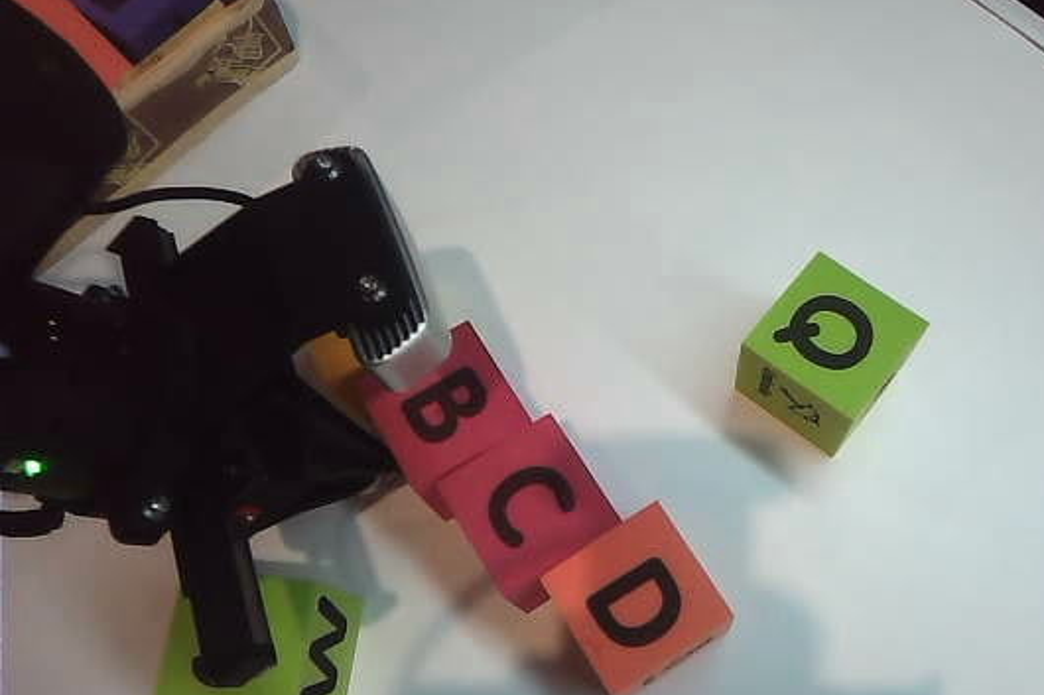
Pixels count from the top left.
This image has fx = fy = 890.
For an arm entering from the left edge of the camera's view, which of the orange block seen at (641, 605) or the cube seen at (830, 345) is first in line?
The orange block.

In a mirror-image copy of this picture, where would the orange block seen at (641, 605) be relative to the cube seen at (830, 345): left or right?
Right.

With y measured upward from the image's bottom edge, is the y of the orange block seen at (641, 605) less than the y of the cube seen at (830, 345)?
Yes.

